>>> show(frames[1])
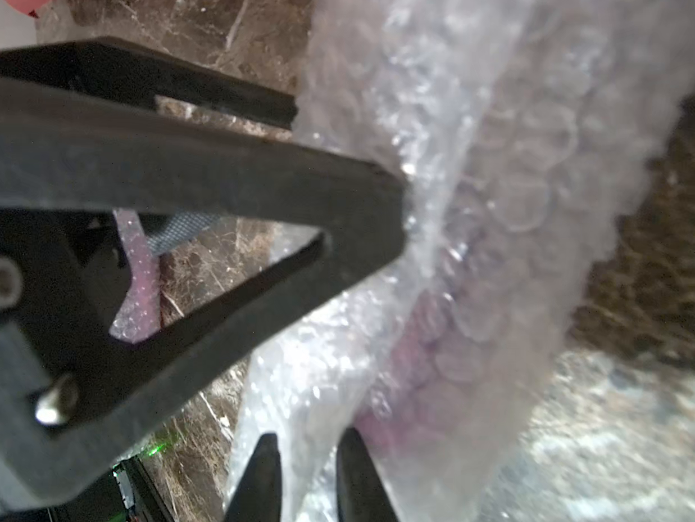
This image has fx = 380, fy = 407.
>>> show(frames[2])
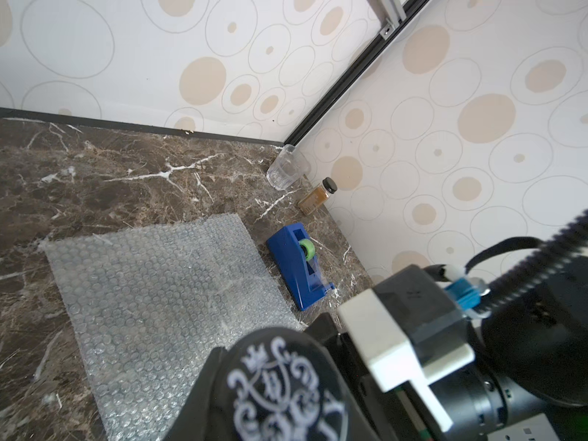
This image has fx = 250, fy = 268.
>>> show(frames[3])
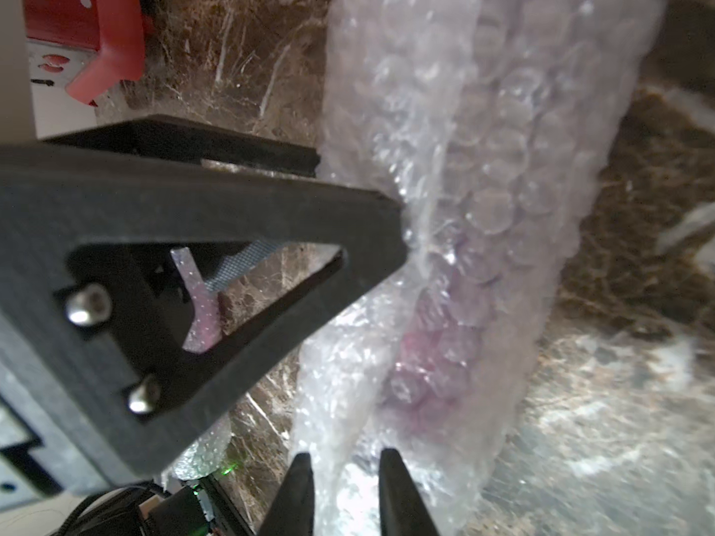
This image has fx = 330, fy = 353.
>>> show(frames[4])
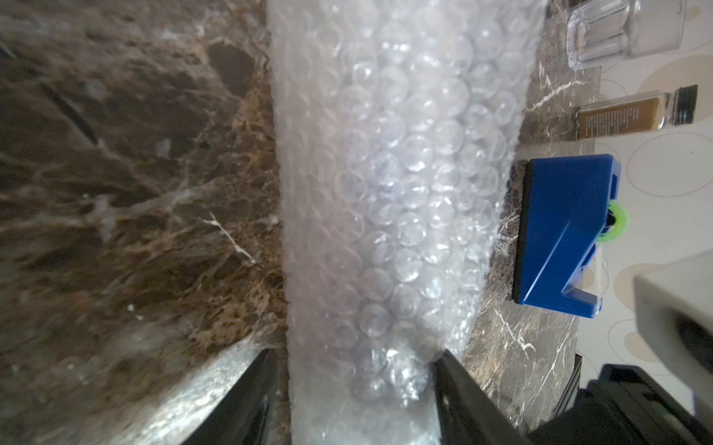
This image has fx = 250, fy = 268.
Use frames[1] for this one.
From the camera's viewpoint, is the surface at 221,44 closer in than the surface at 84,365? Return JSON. {"result": false}
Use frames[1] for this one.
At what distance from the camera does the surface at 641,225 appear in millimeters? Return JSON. {"result_mm": 98}
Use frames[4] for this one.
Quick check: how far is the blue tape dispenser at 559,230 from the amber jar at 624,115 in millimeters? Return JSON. {"result_mm": 223}
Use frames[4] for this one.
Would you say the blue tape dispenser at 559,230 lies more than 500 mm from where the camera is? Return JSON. {"result": false}
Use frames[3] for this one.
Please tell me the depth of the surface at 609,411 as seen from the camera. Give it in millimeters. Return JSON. {"result_mm": 109}
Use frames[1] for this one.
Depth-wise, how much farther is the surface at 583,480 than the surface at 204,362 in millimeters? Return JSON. {"result_mm": 53}
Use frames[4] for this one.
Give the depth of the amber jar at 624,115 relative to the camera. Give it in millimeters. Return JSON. {"result_mm": 329}
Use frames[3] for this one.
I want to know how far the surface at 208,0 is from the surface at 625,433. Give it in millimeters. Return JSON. {"result_mm": 288}
